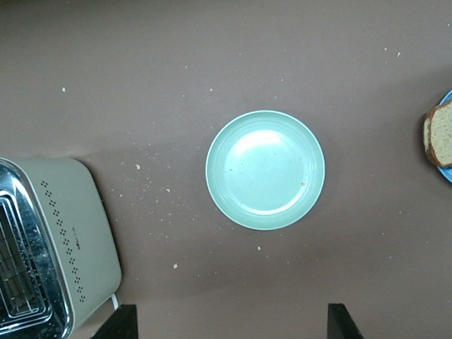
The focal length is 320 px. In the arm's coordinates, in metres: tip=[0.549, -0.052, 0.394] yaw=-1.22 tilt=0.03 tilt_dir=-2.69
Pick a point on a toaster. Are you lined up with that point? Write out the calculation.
Toaster: pixel (43, 269)
Going straight down, the gripper lands at: (247, 197)
Offset right in the picture ≈ -0.244 m
Offset up in the picture ≈ -0.055 m
Picture right, in the arm's axes = (cos(yaw), sin(yaw)) = (cos(-1.22), sin(-1.22)) = (0.344, -0.939)
Picture up, in the arm's axes = (-sin(yaw), cos(yaw)) = (0.939, 0.344)
Move = offset right * picture right + offset up * picture up = -0.244 * (0.344, -0.939) + (-0.055) * (0.939, 0.344) = (-0.136, 0.210) m
New position = tip + move = (0.549, -0.052) + (-0.136, 0.210) = (0.413, 0.158) m
Length of the move = sqrt((-0.136)^2 + 0.210^2) = 0.250 m
Lined up (within 0.02 m)? 0.250 >= 0.02, so no
